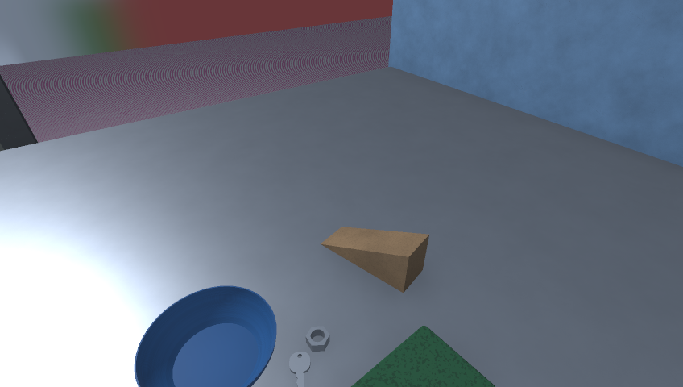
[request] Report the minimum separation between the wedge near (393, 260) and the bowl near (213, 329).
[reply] 117 millimetres
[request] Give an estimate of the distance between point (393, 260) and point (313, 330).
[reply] 104 millimetres
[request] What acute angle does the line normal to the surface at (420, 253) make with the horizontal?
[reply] 0 degrees
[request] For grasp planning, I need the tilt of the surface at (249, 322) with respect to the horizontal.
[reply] 47 degrees
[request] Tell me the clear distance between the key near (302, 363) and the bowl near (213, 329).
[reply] 22 millimetres
